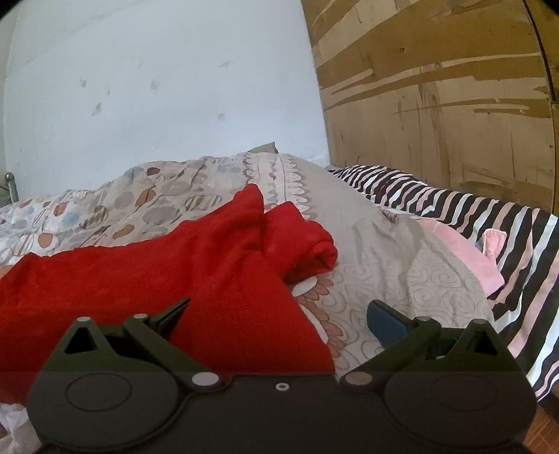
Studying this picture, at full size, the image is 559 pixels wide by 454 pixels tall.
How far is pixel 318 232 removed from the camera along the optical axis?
0.181 meters

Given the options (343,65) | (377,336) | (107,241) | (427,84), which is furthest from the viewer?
(343,65)

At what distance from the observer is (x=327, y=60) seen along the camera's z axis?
1.166 meters

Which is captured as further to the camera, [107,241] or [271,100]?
[271,100]

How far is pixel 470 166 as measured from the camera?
1.791 feet

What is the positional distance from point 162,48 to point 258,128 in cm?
84.5

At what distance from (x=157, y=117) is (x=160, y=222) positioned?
3.997ft

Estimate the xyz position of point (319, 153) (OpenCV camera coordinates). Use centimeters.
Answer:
(22.2, -54.0, 153.6)

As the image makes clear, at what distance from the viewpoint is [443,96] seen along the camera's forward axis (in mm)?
553

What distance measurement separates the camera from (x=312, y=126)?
4.843ft

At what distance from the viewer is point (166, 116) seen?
4.259 feet

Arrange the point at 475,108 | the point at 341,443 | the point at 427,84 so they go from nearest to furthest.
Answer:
1. the point at 341,443
2. the point at 475,108
3. the point at 427,84

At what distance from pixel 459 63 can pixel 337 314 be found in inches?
28.48

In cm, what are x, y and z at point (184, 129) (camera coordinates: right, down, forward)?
(-57.4, -65.0, 134.8)

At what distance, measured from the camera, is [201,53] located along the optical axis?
3.986 ft

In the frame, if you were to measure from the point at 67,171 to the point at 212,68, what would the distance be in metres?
1.151

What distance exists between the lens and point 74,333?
0.062 meters

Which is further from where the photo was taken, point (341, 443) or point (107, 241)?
point (107, 241)

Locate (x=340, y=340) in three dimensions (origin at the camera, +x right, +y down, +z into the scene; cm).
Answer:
(2.9, 5.1, 12.5)

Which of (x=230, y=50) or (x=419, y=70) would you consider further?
(x=230, y=50)

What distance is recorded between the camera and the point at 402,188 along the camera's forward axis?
1.618 feet

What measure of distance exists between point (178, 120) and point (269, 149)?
0.602m

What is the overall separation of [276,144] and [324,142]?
0.976 ft
